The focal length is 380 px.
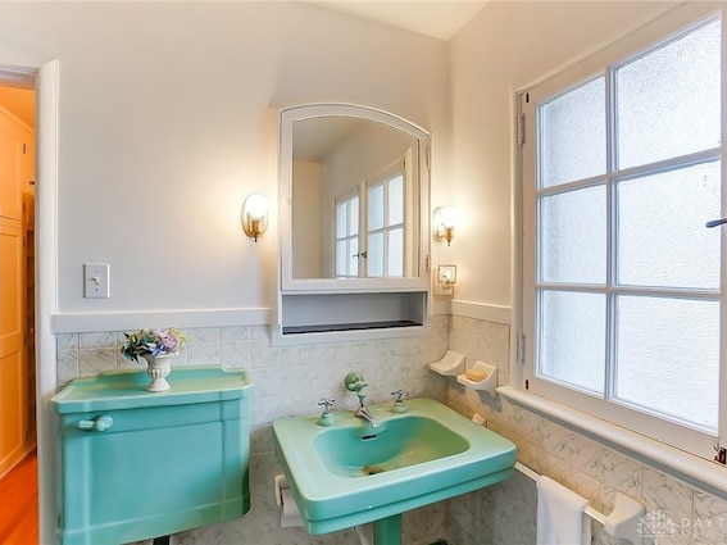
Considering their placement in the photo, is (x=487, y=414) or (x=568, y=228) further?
(x=487, y=414)

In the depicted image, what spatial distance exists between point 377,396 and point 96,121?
1.44 m

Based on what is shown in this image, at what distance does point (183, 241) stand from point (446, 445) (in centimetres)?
121

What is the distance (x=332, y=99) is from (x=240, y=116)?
1.23ft

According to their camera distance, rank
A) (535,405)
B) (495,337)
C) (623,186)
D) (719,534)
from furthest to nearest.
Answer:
(495,337), (535,405), (623,186), (719,534)

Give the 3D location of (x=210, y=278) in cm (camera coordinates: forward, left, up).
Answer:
(141, 56, -2)

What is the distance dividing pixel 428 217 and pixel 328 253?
1.58ft

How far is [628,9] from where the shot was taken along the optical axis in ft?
3.24

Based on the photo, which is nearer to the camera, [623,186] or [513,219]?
[623,186]

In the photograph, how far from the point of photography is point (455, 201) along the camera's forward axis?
1718 mm

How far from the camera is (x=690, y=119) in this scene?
34.8 inches

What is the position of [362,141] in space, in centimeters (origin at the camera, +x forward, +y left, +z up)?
(161, 0, 55)

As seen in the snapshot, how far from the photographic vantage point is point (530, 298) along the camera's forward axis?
131 cm

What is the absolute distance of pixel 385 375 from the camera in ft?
5.40

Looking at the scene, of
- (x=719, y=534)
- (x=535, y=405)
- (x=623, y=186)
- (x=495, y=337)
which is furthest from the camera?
(x=495, y=337)

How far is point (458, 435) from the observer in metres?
1.36

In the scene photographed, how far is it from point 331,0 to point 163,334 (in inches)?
55.1

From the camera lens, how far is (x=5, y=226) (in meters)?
2.46

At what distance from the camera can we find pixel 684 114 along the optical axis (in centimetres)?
90

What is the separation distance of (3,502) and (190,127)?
8.09 ft

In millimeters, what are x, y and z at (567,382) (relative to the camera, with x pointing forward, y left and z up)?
(1197, -640, -347)

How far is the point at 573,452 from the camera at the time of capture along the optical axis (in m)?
1.12

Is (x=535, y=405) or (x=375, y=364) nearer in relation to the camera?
(x=535, y=405)
